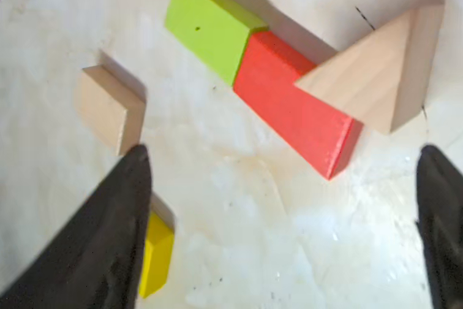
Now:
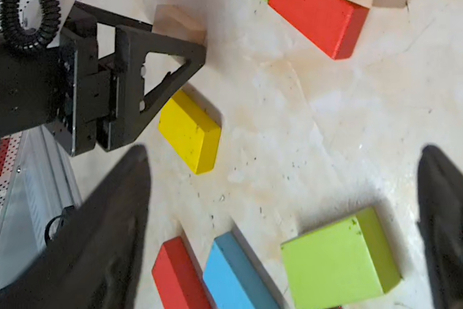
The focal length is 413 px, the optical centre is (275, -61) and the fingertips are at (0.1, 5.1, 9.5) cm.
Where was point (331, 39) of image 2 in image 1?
[323, 153]
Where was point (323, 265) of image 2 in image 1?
out of view
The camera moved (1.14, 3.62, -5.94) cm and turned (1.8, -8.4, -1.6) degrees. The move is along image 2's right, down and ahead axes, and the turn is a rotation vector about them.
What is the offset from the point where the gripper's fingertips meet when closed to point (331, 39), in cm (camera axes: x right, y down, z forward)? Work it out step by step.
Match in image 1: (323, 153)
Lens distortion: small
With the camera's turn undone = (323, 153) rotated by (-1.8, 8.4, 1.6) degrees = (381, 178)
Shift in y = 178 − 39 = 139 px
Pixels from centre = 178 − (-61) = 239 px
Depth = (focal length × move down − pixels from centre × move ahead) ÷ shift = (413 × 3.62 − 239 × (-5.94)) ÷ 139 = (1495.06 − (-1419.66)) ÷ 139 = 2914.72 ÷ 139 = 21.0 cm
Right of the camera ≈ 2.9 cm
Down from the camera ≈ 4.7 cm
Offset = (right, down, depth) − fingertips = (2.9, 4.7, 21.0) − (0.1, 5.1, 9.5) = (2.8, -0.4, 11.5) cm
Between the fingers? no
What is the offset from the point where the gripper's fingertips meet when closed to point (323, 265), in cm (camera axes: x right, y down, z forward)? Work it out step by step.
Match in image 1: out of view, so can't triangulate
Estimated depth ≈ 20.6 cm
Right of the camera ≈ 2.4 cm
Down from the camera ≈ 15.2 cm
Offset = (right, down, depth) − fingertips = (2.4, 15.2, 20.6) − (0.1, 5.1, 9.5) = (2.3, 10.1, 11.1) cm
Between the fingers? no
